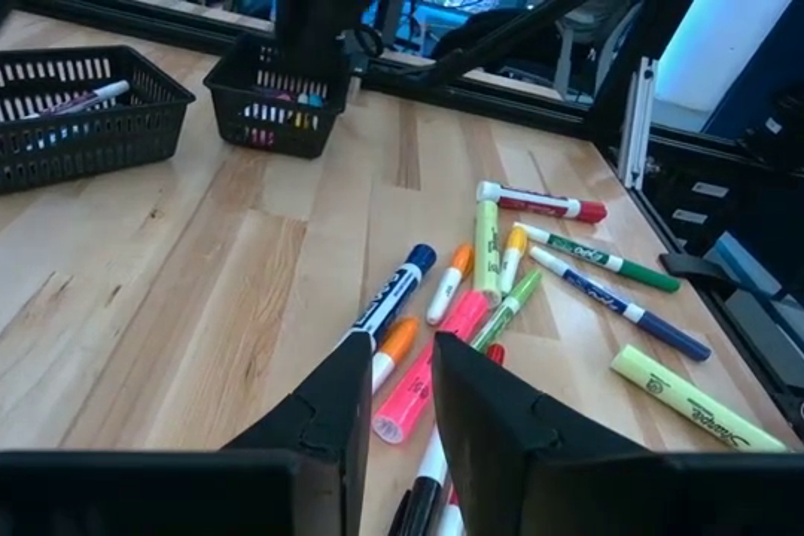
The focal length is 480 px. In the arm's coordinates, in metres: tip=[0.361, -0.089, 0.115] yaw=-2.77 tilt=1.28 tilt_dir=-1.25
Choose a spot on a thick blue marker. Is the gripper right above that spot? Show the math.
Thick blue marker: pixel (640, 317)
Where the gripper would land: below the image
Offset right in the image ≈ 0.206 m
Offset up in the image ≈ 0.172 m
Image right, in the arm's axes = (cos(yaw), sin(yaw)) = (cos(-2.77), sin(-2.77)) = (-0.932, -0.363)
Image up, in the arm's axes = (-sin(yaw), cos(yaw)) = (0.363, -0.932)
Move = offset right * image right + offset up * image up = 0.206 * (-0.932, -0.363) + 0.172 * (0.363, -0.932) = (-0.130, -0.235) m
New position = tip + move = (0.361, -0.089) + (-0.130, -0.235) = (0.231, -0.324) m
Length of the move = sqrt((-0.130)^2 + (-0.235)^2) = 0.269 m
Lined up (within 0.02 m)? 0.269 >= 0.02, so no
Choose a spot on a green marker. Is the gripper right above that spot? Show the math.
Green marker: pixel (614, 262)
Where the gripper would land: below the image
Offset right in the image ≈ 0.211 m
Offset up in the image ≈ 0.232 m
Image right, in the arm's axes = (cos(yaw), sin(yaw)) = (cos(-2.77), sin(-2.77)) = (-0.932, -0.363)
Image up, in the arm's axes = (-sin(yaw), cos(yaw)) = (0.363, -0.932)
Move = offset right * image right + offset up * image up = 0.211 * (-0.932, -0.363) + 0.232 * (0.363, -0.932) = (-0.112, -0.293) m
New position = tip + move = (0.361, -0.089) + (-0.112, -0.293) = (0.249, -0.382) m
Length of the move = sqrt((-0.112)^2 + (-0.293)^2) = 0.314 m
Lined up (within 0.02 m)? 0.314 >= 0.02, so no
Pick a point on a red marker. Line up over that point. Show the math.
Red marker: pixel (587, 210)
Where the gripper would land: below the image
Offset right in the image ≈ 0.212 m
Offset up in the image ≈ 0.301 m
Image right, in the arm's axes = (cos(yaw), sin(yaw)) = (cos(-2.77), sin(-2.77)) = (-0.932, -0.363)
Image up, in the arm's axes = (-sin(yaw), cos(yaw)) = (0.363, -0.932)
Move = offset right * image right + offset up * image up = 0.212 * (-0.932, -0.363) + 0.301 * (0.363, -0.932) = (-0.088, -0.357) m
New position = tip + move = (0.361, -0.089) + (-0.088, -0.357) = (0.273, -0.446) m
Length of the move = sqrt((-0.088)^2 + (-0.357)^2) = 0.368 m
Lined up already (within 0.02 m)? 0.368 >= 0.02, so no
